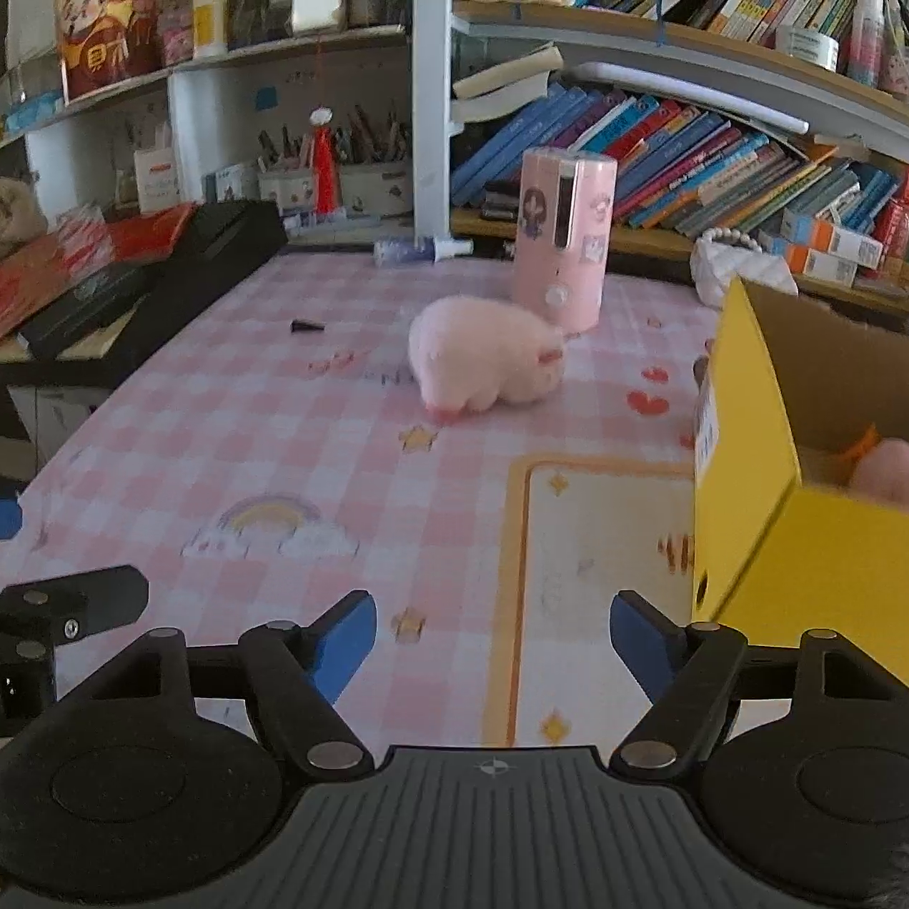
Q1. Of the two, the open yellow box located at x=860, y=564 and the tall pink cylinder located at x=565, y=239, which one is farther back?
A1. tall pink cylinder

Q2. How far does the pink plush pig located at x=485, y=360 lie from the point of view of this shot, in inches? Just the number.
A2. 13.5

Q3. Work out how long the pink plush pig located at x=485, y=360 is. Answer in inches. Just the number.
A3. 4.3

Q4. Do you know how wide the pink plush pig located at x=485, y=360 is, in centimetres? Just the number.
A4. 7.1

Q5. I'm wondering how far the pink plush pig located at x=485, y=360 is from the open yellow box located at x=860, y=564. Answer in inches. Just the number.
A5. 10.0

